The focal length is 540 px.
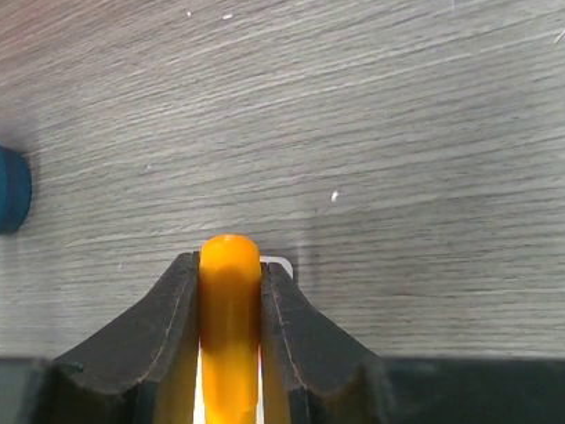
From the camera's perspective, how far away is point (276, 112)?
212mm

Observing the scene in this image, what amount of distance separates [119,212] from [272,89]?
0.096 m

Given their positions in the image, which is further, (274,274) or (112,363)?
(274,274)

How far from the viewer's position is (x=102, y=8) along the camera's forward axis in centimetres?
26.2

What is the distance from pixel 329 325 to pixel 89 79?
217mm

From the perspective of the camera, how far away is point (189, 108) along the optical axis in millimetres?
233

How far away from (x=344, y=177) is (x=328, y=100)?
3.0cm

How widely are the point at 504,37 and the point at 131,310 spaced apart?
0.142 metres

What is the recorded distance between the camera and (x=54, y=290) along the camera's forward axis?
27.3 cm

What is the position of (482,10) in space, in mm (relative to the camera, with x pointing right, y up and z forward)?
(64, 65, 177)

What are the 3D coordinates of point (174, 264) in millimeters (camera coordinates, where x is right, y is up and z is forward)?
(-28, -13, 136)

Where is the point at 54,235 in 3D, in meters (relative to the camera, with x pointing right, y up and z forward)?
(-0.120, -0.012, 0.275)

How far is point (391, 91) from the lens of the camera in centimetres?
19.1

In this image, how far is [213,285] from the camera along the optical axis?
129mm

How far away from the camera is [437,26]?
0.602ft

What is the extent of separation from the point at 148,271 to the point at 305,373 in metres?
0.180

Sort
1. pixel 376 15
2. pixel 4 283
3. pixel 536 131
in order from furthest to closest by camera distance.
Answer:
pixel 4 283 → pixel 376 15 → pixel 536 131

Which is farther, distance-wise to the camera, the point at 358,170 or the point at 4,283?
the point at 4,283

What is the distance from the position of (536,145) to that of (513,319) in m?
0.053

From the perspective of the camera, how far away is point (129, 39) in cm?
25.3

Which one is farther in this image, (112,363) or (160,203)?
(160,203)

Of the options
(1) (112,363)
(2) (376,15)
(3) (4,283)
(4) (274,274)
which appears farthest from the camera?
(3) (4,283)

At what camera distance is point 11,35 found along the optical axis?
0.979ft
